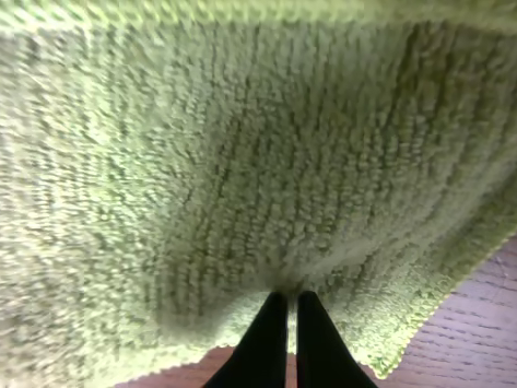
TCP lateral offset to the lime-green cloth at column 218, row 159 (millimeters; positive means right) = -15
vertical error from the gripper's centerline to the lime-green cloth at column 218, row 159, wrist view (millimeters; positive means down) = -45
camera depth of the lime-green cloth at column 218, row 159 (millimeters) = 76
